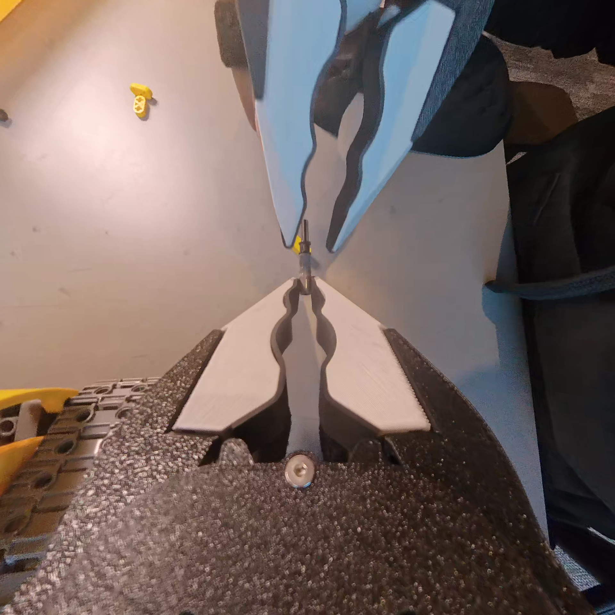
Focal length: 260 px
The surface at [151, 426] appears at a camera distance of 0.064 metres.
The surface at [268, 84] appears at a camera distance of 0.096 metres.
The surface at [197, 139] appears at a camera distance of 0.199 metres.
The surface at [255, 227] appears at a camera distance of 0.189 metres.
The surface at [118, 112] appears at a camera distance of 0.195 metres.
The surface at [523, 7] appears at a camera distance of 0.216 metres.
